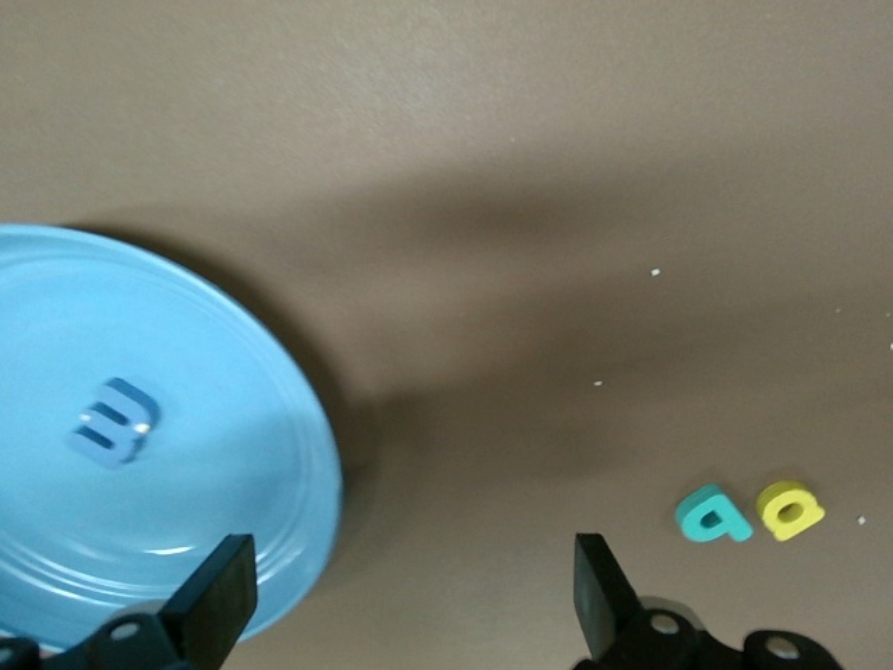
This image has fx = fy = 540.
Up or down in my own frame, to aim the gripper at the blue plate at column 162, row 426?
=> Up
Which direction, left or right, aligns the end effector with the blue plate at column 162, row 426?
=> Left
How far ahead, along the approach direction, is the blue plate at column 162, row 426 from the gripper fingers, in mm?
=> 62 mm
